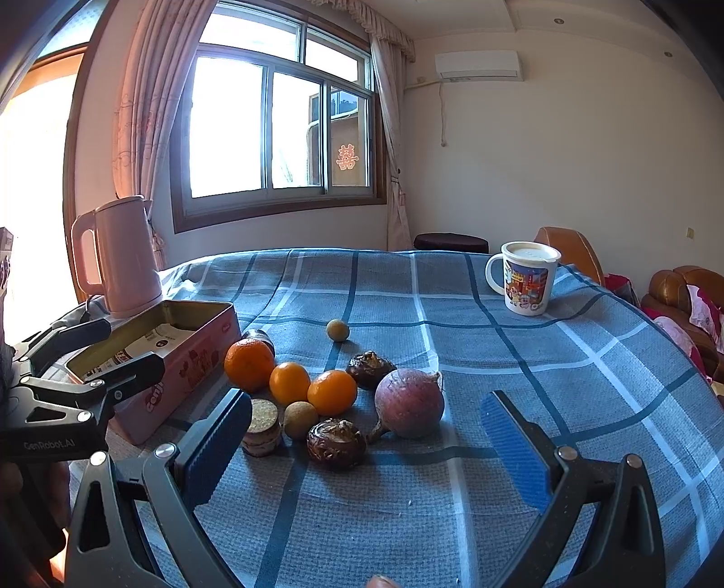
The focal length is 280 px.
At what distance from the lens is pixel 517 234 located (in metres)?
2.10

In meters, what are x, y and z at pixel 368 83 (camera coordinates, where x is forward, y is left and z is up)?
(1.900, -0.030, 2.079)

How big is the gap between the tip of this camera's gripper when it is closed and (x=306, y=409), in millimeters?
81

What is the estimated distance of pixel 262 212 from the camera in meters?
1.42

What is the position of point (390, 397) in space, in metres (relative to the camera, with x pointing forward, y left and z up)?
(0.178, -0.017, -0.057)

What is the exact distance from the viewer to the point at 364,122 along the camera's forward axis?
2037 mm

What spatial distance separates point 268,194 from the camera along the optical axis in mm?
1479

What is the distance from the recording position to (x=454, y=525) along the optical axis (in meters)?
0.12

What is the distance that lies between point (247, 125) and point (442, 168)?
69.18 inches

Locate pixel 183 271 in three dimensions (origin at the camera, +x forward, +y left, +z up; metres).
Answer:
(0.521, 0.404, 0.089)

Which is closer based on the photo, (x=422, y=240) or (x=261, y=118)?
(x=261, y=118)

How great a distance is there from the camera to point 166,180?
2.972 ft

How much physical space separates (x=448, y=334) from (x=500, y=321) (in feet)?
0.31

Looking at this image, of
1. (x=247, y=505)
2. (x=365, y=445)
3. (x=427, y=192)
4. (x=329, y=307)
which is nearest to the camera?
(x=247, y=505)

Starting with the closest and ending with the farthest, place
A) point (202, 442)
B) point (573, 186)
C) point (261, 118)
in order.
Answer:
point (202, 442) < point (261, 118) < point (573, 186)

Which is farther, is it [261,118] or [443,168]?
[443,168]

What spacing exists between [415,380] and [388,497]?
0.261ft

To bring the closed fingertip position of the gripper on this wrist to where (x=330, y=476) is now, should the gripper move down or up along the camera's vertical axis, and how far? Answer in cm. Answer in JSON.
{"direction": "down", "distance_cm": 7.1}

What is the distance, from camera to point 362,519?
0.424 ft

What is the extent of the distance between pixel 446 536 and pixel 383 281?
40.3cm

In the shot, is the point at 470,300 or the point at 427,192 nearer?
the point at 470,300

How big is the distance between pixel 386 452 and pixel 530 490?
13.0 cm

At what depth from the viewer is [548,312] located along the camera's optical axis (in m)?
0.38

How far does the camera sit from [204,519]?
113mm

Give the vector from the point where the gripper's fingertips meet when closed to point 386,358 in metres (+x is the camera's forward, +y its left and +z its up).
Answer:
(0.162, -0.022, -0.013)

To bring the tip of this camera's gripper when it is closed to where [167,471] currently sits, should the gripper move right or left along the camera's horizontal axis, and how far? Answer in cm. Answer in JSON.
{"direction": "left", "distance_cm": 5.5}

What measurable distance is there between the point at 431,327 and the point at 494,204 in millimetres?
2280
